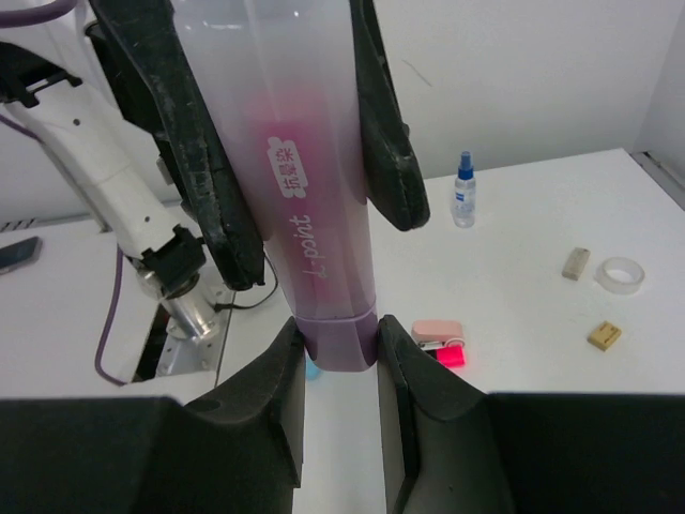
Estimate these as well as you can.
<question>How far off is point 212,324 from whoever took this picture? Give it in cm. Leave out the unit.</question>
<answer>60.1</answer>
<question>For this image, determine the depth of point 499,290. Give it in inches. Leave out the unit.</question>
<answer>22.7</answer>
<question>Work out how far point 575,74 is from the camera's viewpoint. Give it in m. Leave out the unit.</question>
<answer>0.750</answer>
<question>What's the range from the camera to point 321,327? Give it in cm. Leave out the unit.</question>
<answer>12.5</answer>
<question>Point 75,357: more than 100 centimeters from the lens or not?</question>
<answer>No.</answer>
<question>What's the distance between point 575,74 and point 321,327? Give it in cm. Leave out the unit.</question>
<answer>83.1</answer>
